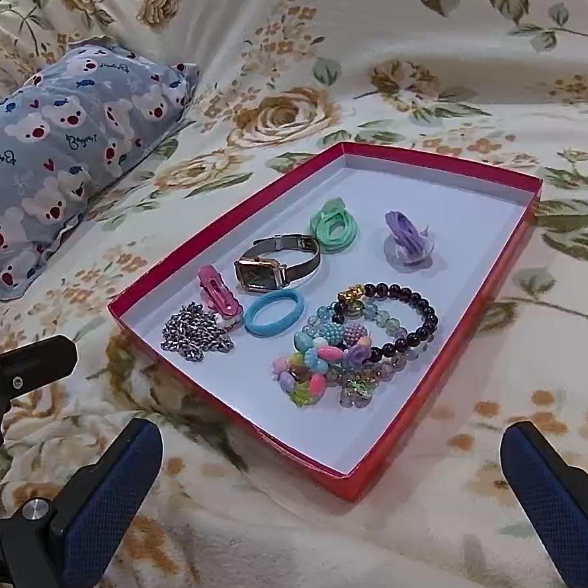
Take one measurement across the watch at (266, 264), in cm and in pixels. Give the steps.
Real size: about 6.7 cm
Edges: (235, 273), (320, 251)
Size in pixels = sqrt((320 - 235)^2 + (273 - 251)^2) = 88 px
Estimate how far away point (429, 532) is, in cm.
14.1
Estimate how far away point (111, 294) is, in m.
0.37
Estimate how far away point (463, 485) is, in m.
0.15
